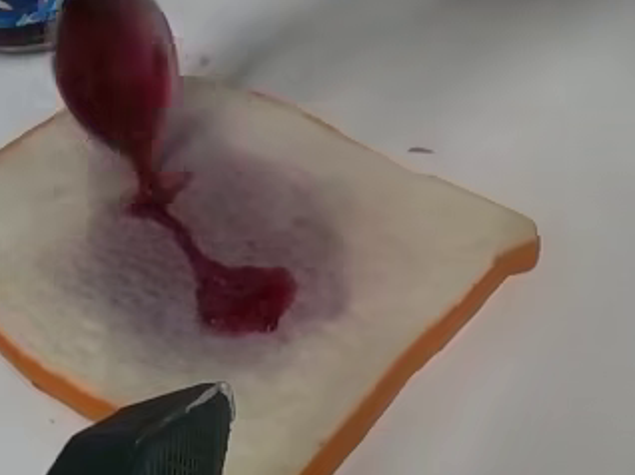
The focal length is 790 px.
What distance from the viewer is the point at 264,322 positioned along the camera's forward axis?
18.8cm

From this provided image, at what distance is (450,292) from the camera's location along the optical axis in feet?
0.628

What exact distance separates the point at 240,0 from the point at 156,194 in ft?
0.387

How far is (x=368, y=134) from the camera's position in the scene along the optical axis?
0.248 metres

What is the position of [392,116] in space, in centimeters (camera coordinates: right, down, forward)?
(2.4, -3.7, 25.3)

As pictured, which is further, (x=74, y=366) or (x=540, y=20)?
(x=540, y=20)

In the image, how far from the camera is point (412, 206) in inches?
8.37

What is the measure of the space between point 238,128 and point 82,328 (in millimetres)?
76

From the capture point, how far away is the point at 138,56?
7.28 inches

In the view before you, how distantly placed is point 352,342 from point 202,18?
16.3 centimetres

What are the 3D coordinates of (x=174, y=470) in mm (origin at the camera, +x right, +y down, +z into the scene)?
(-15, 24, 83)

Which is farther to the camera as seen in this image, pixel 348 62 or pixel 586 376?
pixel 348 62

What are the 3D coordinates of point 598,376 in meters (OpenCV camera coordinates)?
(0.066, 0.032, 0.177)

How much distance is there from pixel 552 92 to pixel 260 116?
0.306 ft

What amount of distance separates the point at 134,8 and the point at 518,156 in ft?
0.370

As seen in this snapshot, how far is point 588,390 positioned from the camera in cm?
17.5

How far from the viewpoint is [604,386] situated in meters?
0.175

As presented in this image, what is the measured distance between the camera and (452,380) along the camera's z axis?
7.14 inches

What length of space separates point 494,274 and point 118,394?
0.305 feet

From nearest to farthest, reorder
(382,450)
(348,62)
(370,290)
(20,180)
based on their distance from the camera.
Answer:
1. (382,450)
2. (370,290)
3. (20,180)
4. (348,62)

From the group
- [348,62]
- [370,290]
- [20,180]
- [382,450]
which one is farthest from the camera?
[348,62]

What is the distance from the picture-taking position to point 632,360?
17.9 centimetres

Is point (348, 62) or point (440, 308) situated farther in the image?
point (348, 62)
